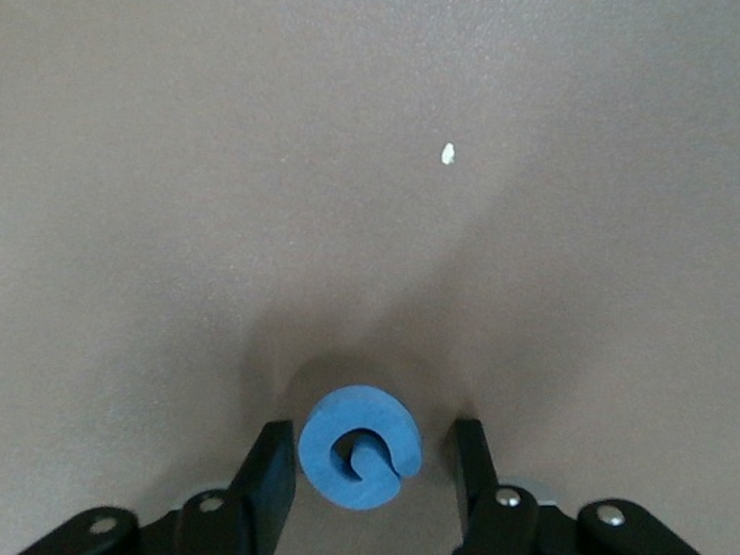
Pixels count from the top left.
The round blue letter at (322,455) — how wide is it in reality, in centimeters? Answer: 3.3
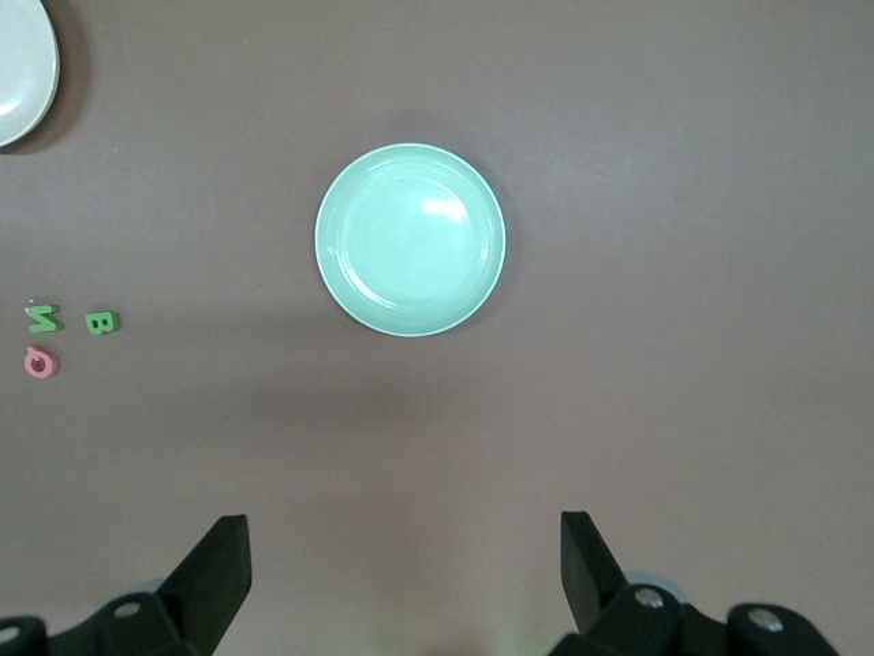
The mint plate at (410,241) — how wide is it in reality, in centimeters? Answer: 19.9
